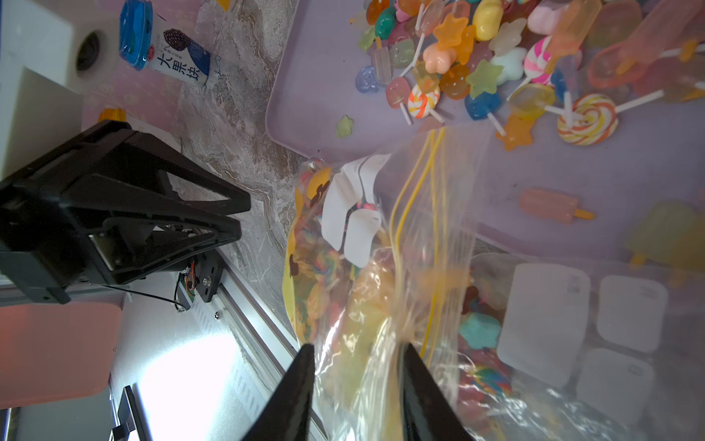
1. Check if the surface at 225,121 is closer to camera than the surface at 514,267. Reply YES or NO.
NO.
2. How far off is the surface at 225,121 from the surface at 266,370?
13.9 inches.
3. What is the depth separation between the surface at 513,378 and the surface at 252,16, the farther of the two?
9.4 inches.
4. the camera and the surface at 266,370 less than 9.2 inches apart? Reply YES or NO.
NO.
